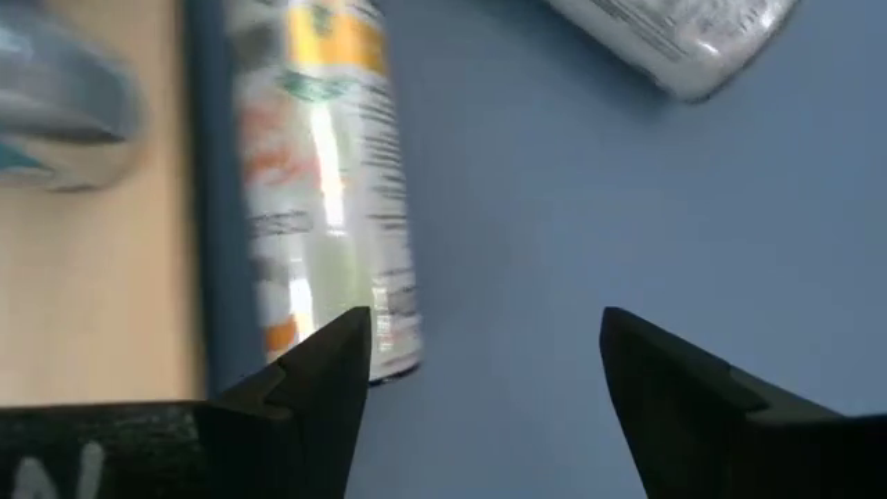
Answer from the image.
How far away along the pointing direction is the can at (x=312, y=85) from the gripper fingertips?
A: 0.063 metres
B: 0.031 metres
A

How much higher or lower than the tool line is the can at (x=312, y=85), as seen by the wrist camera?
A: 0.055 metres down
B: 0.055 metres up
B

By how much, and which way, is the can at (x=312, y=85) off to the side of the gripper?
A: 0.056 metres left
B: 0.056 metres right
A

